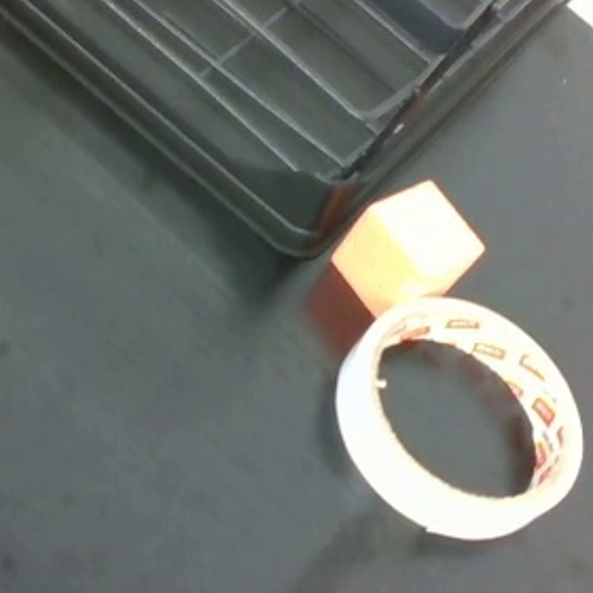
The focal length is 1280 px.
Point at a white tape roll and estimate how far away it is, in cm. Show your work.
Pixel: (456, 513)
Endpoints: (369, 330), (549, 510)
Apparent size = √((549 - 369)² + (510 - 330)²) = 255 px
Physical size ≈ 9.4 cm
Depth = focal length × physical size / apparent size = 1280 × 9.4 / 255 = 47.2 cm
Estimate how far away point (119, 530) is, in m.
0.429
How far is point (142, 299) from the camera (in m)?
0.480
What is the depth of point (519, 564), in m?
0.481
